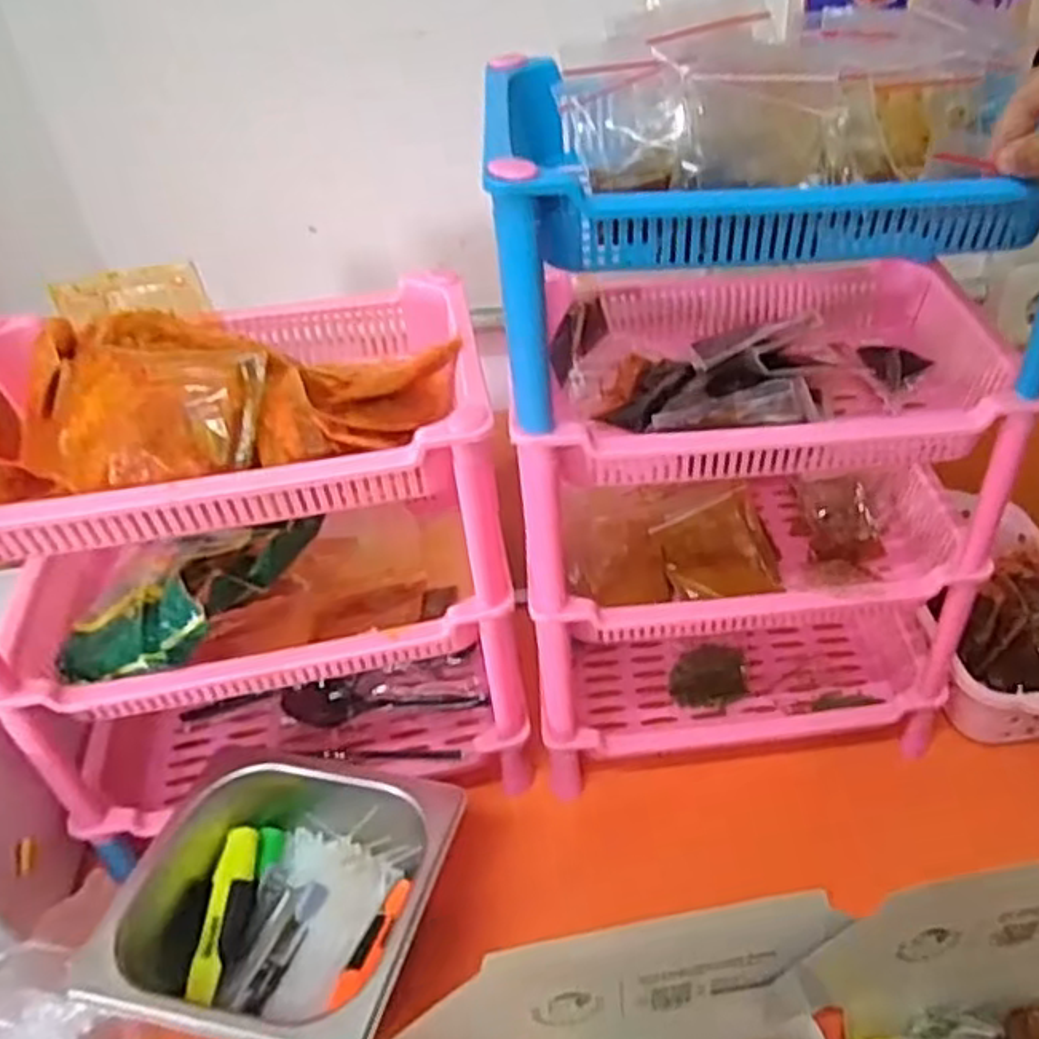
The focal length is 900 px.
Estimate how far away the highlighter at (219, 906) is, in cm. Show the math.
Edges: (247, 826), (203, 1006)
True size: about 11.6 cm
Apparent size = sqrt((247 - 203)^2 + (1006 - 826)^2) = 185 px
Depth = focal length * true size / apparent size = 900 * 11.6 / 185 = 56.4 cm
